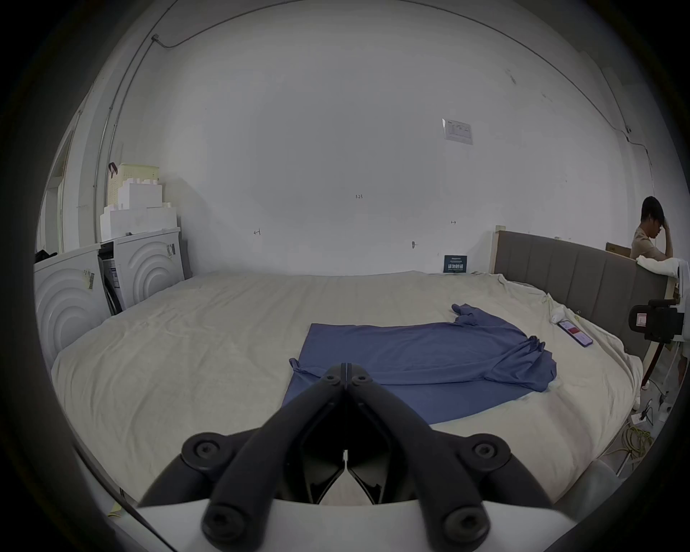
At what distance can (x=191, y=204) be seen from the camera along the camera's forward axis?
1.149m

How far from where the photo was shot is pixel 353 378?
92 millimetres

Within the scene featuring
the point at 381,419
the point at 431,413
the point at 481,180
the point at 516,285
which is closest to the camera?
the point at 381,419

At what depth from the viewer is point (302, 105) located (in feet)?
3.191

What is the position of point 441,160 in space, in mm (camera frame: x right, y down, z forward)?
(599, -728, 1052)

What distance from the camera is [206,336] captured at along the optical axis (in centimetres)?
48.8

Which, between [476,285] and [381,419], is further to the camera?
[476,285]

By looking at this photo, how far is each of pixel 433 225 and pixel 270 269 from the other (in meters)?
1.074

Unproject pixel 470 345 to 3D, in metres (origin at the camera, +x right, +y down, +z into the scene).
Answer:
(0.328, 0.182, 0.451)

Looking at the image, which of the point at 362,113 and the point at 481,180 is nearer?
the point at 362,113

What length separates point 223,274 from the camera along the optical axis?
1171 millimetres

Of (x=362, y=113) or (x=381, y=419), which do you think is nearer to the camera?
(x=381, y=419)

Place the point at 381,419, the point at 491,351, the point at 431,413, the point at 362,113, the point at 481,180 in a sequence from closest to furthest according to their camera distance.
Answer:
the point at 381,419 < the point at 431,413 < the point at 491,351 < the point at 362,113 < the point at 481,180

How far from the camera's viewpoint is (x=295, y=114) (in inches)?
39.03

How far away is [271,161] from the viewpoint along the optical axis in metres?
1.081

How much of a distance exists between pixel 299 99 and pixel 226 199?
816mm

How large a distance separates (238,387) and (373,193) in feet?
3.714

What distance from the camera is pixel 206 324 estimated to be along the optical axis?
551 mm

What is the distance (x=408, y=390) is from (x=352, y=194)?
1060 millimetres

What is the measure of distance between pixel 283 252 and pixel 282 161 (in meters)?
0.571

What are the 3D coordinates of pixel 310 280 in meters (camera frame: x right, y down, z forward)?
(-0.186, 0.020, 1.061)

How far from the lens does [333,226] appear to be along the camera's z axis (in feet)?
3.887

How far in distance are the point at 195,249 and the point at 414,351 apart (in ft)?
5.077
